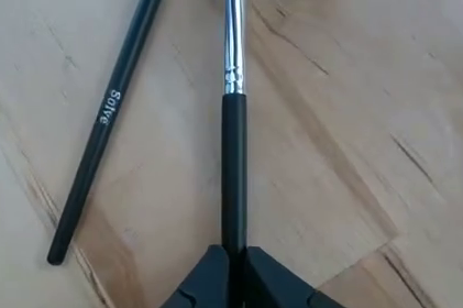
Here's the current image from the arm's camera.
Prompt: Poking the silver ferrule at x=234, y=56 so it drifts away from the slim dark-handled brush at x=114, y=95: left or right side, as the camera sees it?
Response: left

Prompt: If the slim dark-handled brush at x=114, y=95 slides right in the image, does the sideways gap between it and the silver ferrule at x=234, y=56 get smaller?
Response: yes

